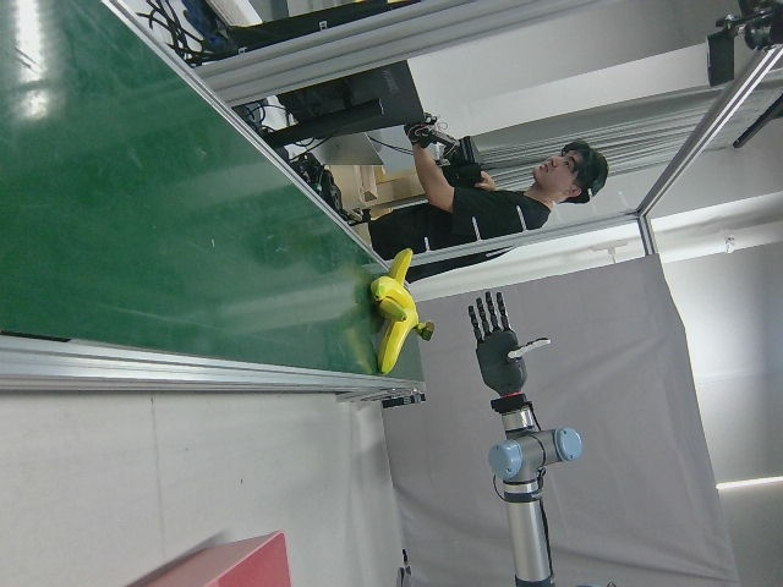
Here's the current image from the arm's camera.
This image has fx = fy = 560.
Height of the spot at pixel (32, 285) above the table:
0.0cm.
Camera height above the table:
23.1cm.
